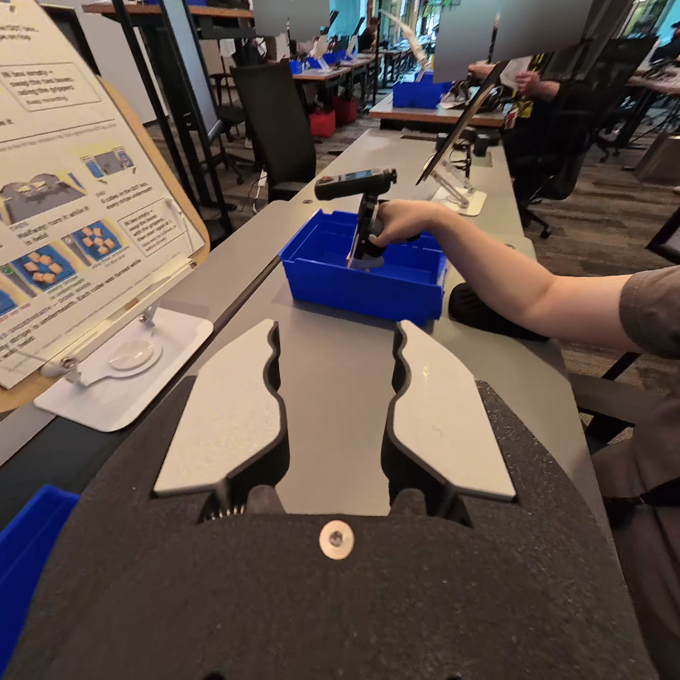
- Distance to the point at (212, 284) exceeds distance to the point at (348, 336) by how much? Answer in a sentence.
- The extra depth of the point at (212, 284) over the point at (348, 336) is 3.9 in.
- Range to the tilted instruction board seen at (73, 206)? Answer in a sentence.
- From where the picture was taken, the tilted instruction board seen at (73, 206) is about 11.7 in away.
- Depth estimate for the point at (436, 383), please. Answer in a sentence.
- In this image, the depth of the point at (436, 383) is roughly 3.6 in.
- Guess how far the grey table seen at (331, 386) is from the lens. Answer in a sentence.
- The distance from the camera to the grey table seen at (331, 386) is 17.0 in.
